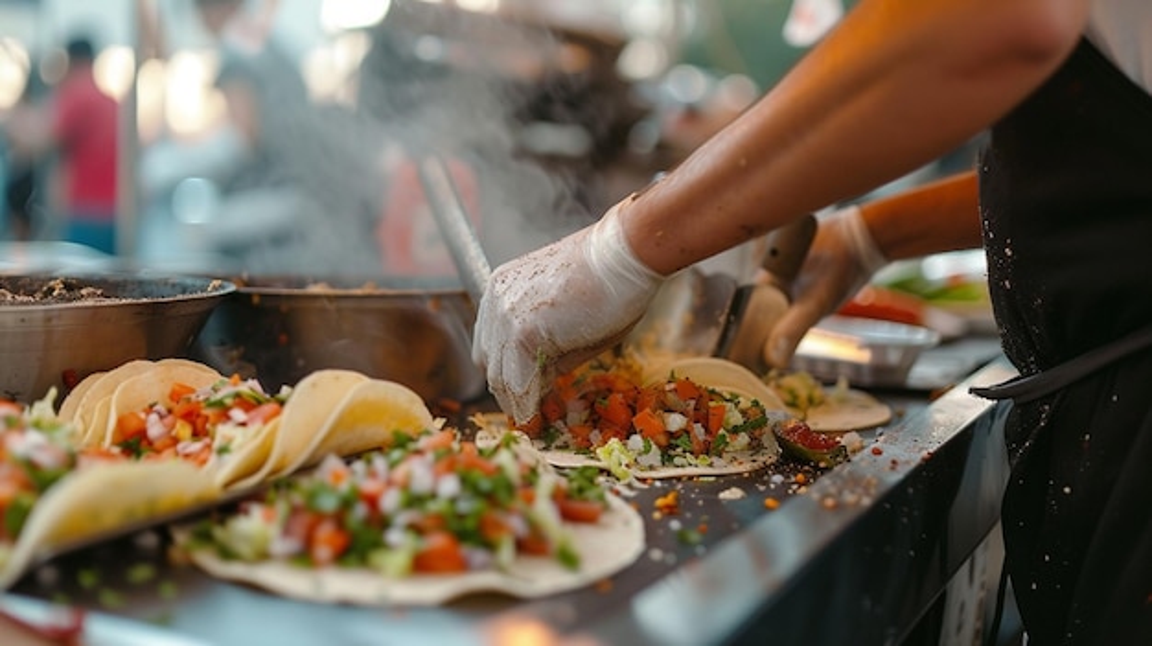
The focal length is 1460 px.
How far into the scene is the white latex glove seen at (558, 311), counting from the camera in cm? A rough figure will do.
84
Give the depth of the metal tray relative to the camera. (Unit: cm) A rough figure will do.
124
